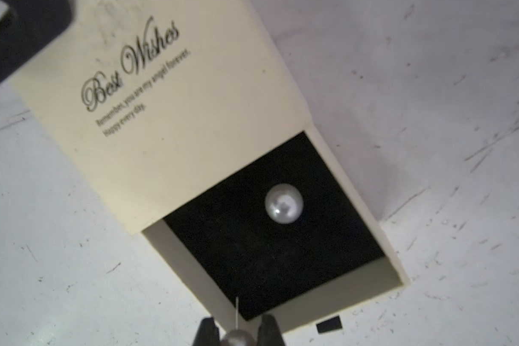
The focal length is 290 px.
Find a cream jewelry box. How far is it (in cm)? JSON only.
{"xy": [158, 65], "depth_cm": 8.7}
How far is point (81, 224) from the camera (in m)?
0.163
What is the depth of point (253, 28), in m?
0.080
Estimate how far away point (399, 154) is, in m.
0.119
